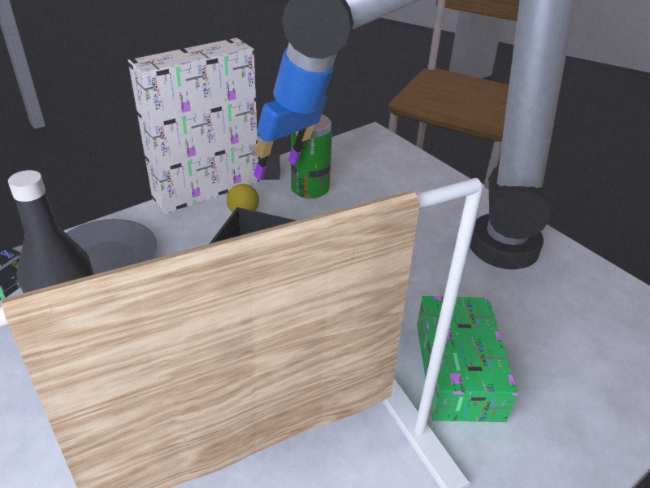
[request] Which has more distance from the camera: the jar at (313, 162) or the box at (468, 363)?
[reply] jar
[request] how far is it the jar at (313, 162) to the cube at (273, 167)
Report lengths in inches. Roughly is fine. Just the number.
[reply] 4
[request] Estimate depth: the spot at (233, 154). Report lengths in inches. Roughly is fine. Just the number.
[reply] 42
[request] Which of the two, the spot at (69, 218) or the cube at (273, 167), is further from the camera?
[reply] spot at (69, 218)
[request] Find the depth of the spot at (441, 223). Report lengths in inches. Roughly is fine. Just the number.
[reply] 42
